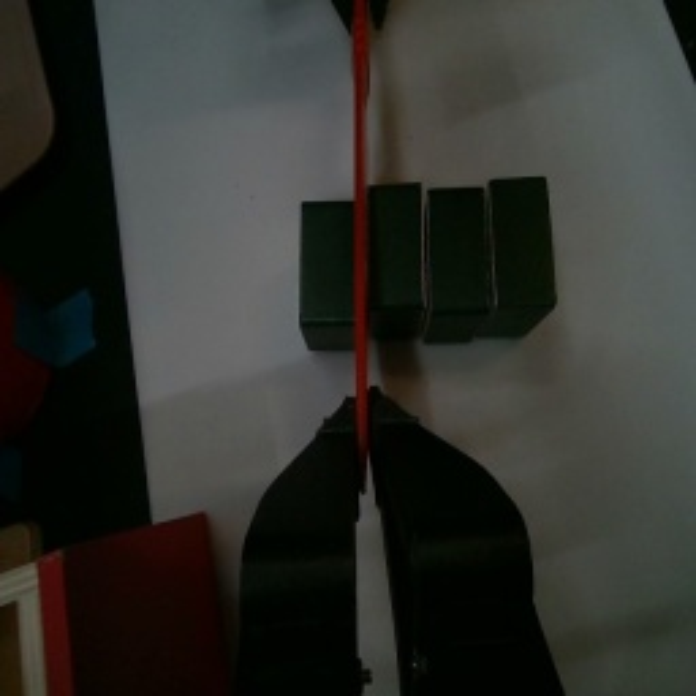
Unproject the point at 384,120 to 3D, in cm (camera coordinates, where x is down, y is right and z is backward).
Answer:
(-7.7, 1.6, -18.7)

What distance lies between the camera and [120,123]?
0.663 ft

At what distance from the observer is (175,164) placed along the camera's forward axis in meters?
0.20

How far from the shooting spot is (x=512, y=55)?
18.5 cm

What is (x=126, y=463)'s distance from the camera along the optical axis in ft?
0.57

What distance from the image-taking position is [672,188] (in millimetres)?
166

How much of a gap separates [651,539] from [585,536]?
0.85 inches

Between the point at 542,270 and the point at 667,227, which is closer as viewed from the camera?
the point at 542,270

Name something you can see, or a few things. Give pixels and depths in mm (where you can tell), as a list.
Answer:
- white cutting board (558,110): 178 mm
- red knife (357,164)

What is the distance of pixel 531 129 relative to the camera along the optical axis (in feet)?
0.58

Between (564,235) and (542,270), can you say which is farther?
(564,235)

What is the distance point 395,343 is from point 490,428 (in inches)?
1.73

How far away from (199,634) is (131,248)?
12.8cm

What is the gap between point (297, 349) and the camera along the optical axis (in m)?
0.17

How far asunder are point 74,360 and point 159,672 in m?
0.12

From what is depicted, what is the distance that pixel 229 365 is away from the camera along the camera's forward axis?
0.580 ft

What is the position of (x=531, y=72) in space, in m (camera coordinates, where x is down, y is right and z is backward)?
(-0.091, 0.080, -0.182)

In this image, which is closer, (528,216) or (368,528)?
(528,216)
